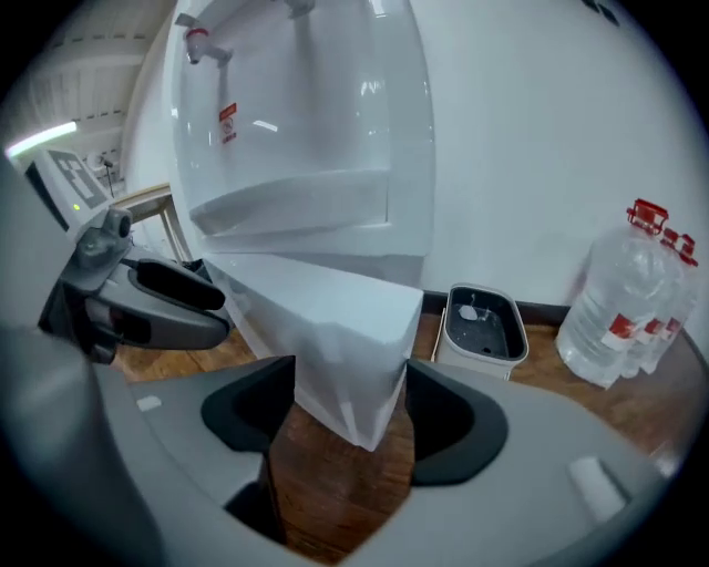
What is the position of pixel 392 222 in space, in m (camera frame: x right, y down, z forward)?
(0.024, -0.036, 0.099)

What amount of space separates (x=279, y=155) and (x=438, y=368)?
7.46 inches

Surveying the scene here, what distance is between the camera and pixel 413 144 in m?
0.073

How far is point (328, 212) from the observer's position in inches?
3.95

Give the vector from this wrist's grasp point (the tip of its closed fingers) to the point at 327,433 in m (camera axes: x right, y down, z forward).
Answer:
(-0.051, 0.282, 0.178)

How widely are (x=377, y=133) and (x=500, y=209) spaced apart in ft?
1.373

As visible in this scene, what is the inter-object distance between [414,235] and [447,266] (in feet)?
1.348

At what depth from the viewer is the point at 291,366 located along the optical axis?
3.13 inches

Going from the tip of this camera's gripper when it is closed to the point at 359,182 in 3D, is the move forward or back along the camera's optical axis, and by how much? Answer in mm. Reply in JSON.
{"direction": "back", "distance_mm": 20}

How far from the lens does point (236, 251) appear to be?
154 millimetres

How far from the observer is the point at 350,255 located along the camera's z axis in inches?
4.60

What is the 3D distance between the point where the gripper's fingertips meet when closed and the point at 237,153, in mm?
221

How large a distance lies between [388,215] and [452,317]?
0.376 metres

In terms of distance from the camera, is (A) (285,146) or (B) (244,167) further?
(B) (244,167)

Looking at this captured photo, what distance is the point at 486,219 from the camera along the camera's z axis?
33.9 centimetres

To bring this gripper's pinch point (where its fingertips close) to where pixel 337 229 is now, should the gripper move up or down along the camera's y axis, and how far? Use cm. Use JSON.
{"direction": "up", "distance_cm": 8.7}

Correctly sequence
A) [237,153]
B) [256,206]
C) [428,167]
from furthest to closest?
[237,153]
[256,206]
[428,167]

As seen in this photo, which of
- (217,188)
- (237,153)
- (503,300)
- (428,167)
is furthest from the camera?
(503,300)

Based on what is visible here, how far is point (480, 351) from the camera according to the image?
235 mm

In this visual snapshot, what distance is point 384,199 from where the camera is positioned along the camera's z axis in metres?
0.093

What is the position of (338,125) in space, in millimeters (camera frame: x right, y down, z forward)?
(-11, -114, 97)

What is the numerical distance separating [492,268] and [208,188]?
24.56 inches

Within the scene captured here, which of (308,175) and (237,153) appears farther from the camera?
(237,153)

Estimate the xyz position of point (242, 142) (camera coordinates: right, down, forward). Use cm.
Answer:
(-11.4, -14.1, 12.2)

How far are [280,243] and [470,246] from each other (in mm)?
454

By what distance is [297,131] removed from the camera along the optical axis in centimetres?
10.7

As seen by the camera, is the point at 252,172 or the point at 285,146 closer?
the point at 285,146
